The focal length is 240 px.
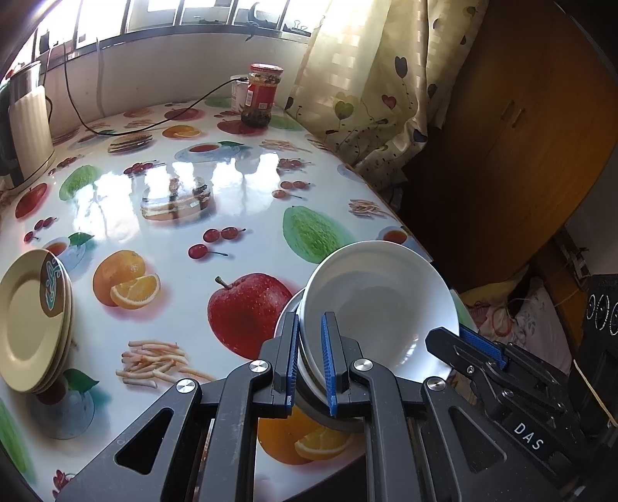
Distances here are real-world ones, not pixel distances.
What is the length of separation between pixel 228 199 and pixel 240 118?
0.294m

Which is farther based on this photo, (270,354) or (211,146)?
(211,146)

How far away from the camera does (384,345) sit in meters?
0.155

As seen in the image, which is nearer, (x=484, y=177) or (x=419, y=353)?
(x=419, y=353)

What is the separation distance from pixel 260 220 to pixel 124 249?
0.540ft

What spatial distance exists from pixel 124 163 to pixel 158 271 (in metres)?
0.231

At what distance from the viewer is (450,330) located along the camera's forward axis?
14.1 centimetres

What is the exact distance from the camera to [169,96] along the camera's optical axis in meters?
0.434

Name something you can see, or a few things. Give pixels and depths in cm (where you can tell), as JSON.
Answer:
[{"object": "fruit-print table", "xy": [232, 201], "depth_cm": 28.4}, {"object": "kettle", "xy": [27, 128]}, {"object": "curtain", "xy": [367, 97], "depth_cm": 53.2}, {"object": "red-lidded jar", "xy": [263, 97], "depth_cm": 38.3}]

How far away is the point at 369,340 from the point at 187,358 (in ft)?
0.474

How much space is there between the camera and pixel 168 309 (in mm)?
183

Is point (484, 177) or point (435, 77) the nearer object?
point (435, 77)

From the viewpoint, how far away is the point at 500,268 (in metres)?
0.736

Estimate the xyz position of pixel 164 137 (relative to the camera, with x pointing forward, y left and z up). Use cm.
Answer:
(33.9, 26.4, 22.4)

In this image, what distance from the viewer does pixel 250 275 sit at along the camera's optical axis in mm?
230

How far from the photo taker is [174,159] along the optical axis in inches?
12.05

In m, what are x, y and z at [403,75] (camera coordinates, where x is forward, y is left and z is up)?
(0.438, -0.248, 0.475)

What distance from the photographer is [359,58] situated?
404 millimetres
